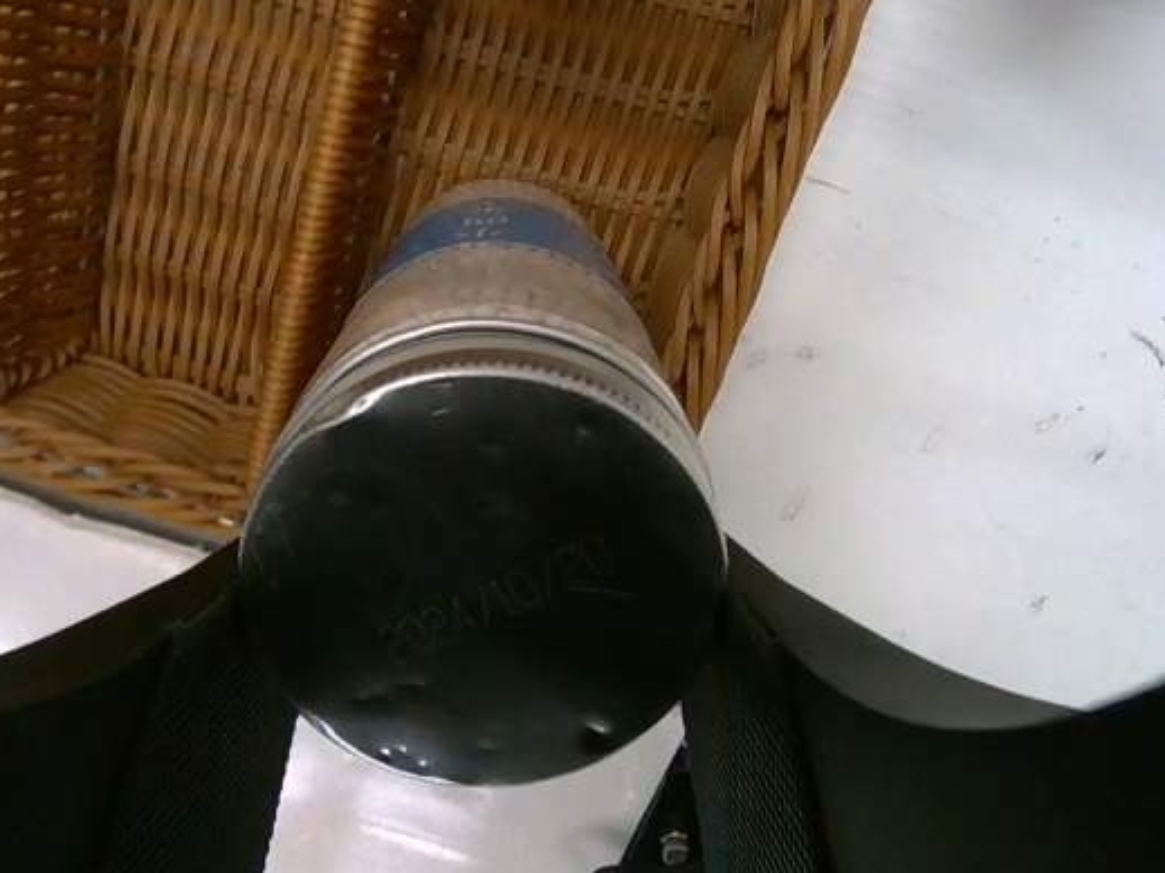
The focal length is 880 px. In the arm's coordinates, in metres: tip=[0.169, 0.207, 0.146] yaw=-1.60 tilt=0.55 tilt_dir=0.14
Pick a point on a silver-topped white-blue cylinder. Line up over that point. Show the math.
Silver-topped white-blue cylinder: pixel (483, 548)
Spot straight below the gripper: (495, 524)
Offset right in the image ~ 0.005 m
Offset up in the image ~ 0.018 m (as if seen from straight overhead; perspective puts the point's pixel below the landing spot)
Image right, in the arm's axes = (cos(yaw), sin(yaw)) = (cos(-1.60), sin(-1.60)) = (-0.029, -1.000)
Image up, in the arm's axes = (-sin(yaw), cos(yaw)) = (1.000, -0.029)
Move = offset right * image right + offset up * image up = 0.005 * (-0.029, -1.000) + 0.018 * (1.000, -0.029) = (0.018, -0.006) m
Goal = tip + move = (0.169, 0.207) + (0.018, -0.006) = (0.187, 0.201) m
Length of the move = sqrt(0.018**2 + (-0.006)**2) = 0.019 m
Lined up before the move (within 0.02 m)? 0.019 < 0.02, so yes
